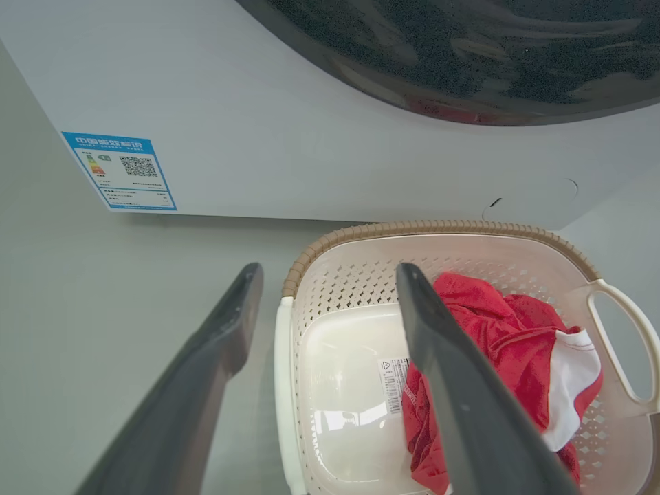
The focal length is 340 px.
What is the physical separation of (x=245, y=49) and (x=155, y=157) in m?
0.132

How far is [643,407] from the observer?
242 millimetres

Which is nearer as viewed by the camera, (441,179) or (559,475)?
(559,475)

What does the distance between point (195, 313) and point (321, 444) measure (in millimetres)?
181

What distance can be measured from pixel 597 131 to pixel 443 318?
1.045 ft

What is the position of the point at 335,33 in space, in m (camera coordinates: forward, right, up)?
(0.194, 0.003, 0.122)

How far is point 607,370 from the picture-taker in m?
0.273

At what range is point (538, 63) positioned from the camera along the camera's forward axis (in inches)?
8.24

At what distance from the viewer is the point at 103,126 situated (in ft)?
0.849

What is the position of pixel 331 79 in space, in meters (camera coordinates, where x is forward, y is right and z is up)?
(0.241, 0.001, 0.119)

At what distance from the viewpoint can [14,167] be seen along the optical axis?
1.210 ft

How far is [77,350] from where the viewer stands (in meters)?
0.304

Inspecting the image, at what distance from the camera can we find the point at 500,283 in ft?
1.144

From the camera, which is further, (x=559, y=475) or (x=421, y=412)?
(x=421, y=412)

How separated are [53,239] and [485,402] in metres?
0.429

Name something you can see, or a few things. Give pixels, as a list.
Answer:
- handle (281,357)

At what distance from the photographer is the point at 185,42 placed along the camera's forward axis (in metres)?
0.212

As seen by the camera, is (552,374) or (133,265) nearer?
(552,374)
